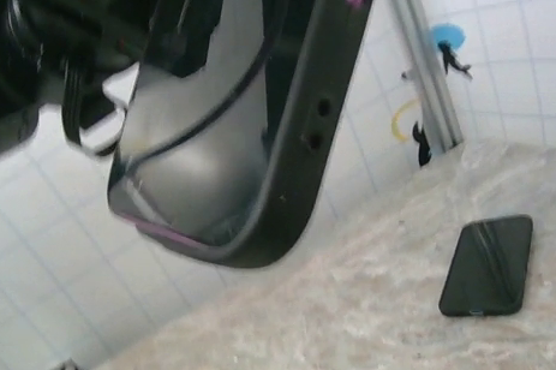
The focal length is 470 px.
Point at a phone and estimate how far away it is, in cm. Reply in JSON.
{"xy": [490, 260], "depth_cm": 47.3}
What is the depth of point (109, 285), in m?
0.725
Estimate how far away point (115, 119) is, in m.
0.656
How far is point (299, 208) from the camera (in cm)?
7.3
